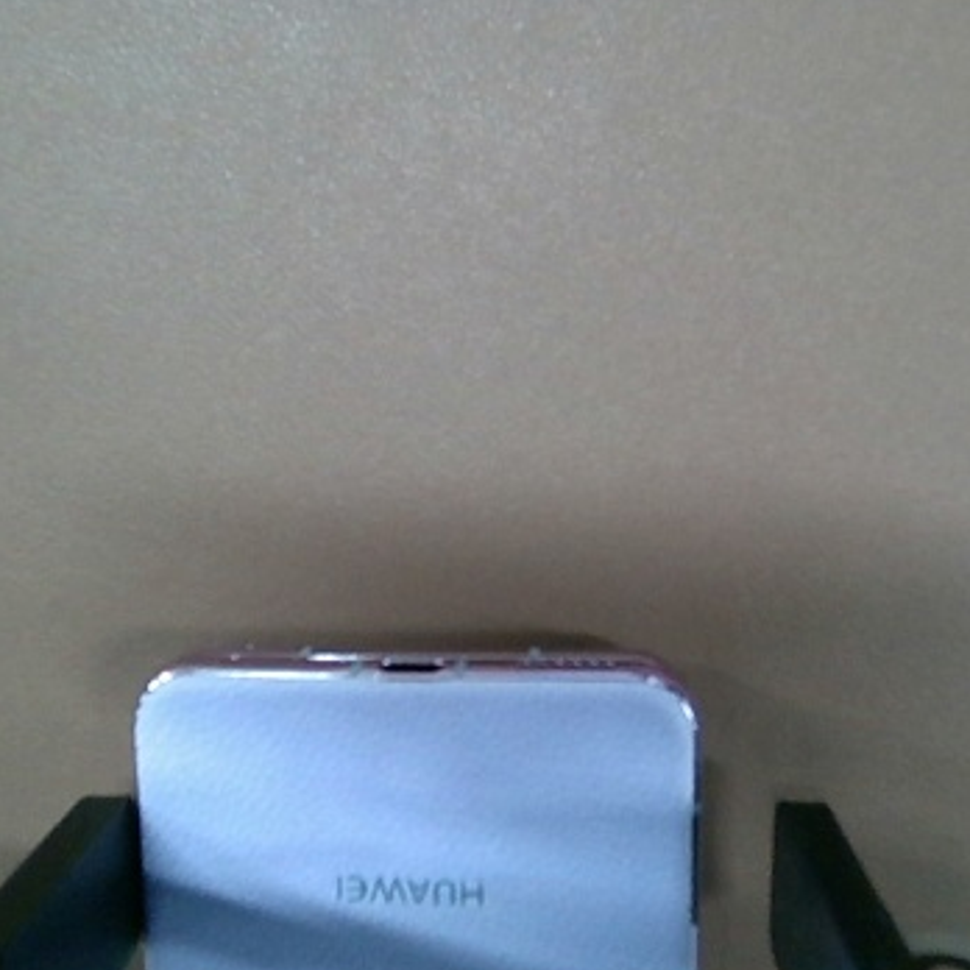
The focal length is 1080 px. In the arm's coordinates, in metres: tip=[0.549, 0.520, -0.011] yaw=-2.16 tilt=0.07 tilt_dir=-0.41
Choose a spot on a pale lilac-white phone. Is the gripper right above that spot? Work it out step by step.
Pale lilac-white phone: pixel (419, 865)
Going straight down, the gripper lands at: (465, 829)
Offset right in the image ≈ -0.004 m
Offset up in the image ≈ 0.006 m, after correcting for the viewing angle (in raw pixels, the point is below the landing spot)
Image right, in the arm's axes = (cos(yaw), sin(yaw)) = (cos(-2.16), sin(-2.16)) = (-0.556, -0.831)
Image up, in the arm's axes = (-sin(yaw), cos(yaw)) = (0.831, -0.556)
Move = offset right · image right + offset up · image up = -0.004 · (-0.556, -0.831) + 0.006 · (0.831, -0.556) = (0.007, 0.000) m
Goal = tip + move = (0.549, 0.520) + (0.007, 0.000) = (0.556, 0.520) m
Distance to move = √(0.007² + 0.000²) = 0.007 m
Lined up (within 0.02 m)? 0.007 < 0.02, so yes
